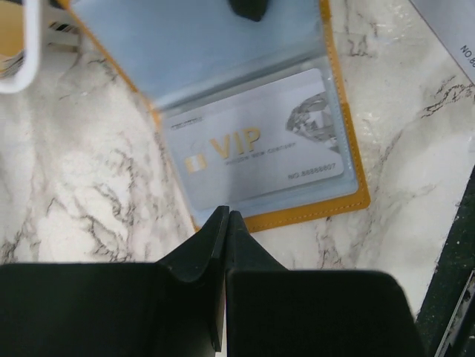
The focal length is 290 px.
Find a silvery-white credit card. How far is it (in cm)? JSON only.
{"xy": [263, 140], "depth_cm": 13.1}
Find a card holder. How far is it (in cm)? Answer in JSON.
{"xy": [254, 124], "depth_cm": 13.0}
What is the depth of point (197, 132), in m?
0.14
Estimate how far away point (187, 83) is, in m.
0.14
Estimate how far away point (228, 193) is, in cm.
14.7
